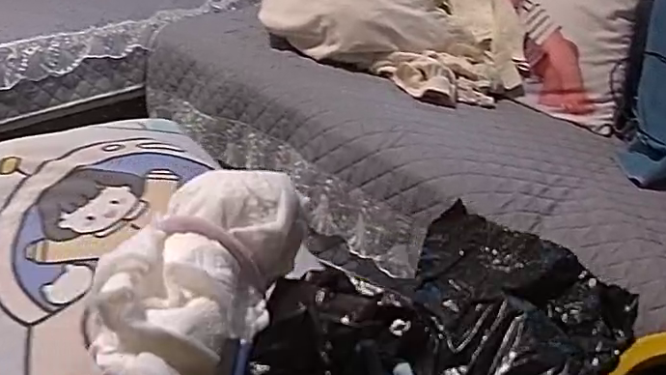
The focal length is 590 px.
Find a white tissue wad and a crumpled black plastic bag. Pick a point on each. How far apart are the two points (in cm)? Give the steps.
White tissue wad: at (197, 277), depth: about 13.1 cm
Crumpled black plastic bag: at (448, 345), depth: about 12.3 cm
Difference in the image plane: about 5.7 cm
Depth difference = 13.1 - 12.3 = 0.8 cm
Distance = sqrt(difference in the image plane^2 + depth difference^2) = sqrt(5.7^2 + 0.8^2) = 5.8 cm
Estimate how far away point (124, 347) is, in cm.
12.3
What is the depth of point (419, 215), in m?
0.863
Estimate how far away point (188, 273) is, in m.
0.131
